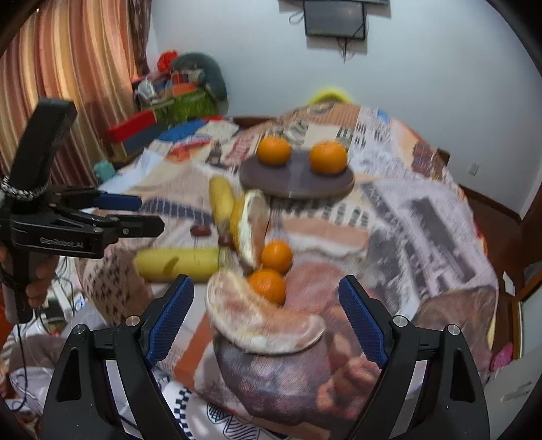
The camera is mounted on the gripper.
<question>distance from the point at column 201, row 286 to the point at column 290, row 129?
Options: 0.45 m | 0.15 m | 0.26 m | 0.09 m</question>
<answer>0.45 m</answer>
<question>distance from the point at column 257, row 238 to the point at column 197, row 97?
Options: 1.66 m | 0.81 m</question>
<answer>1.66 m</answer>
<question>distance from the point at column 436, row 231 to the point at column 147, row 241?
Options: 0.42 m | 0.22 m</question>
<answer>0.42 m</answer>
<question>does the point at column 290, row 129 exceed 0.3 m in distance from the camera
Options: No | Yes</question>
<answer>Yes</answer>
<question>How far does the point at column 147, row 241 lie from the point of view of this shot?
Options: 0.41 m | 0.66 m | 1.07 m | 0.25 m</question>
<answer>0.25 m</answer>
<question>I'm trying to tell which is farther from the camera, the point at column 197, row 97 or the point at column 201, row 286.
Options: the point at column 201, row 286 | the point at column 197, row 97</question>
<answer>the point at column 197, row 97</answer>
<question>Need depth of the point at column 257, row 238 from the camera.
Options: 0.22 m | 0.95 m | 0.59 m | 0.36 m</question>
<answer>0.22 m</answer>
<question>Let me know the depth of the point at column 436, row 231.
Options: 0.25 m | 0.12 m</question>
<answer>0.25 m</answer>
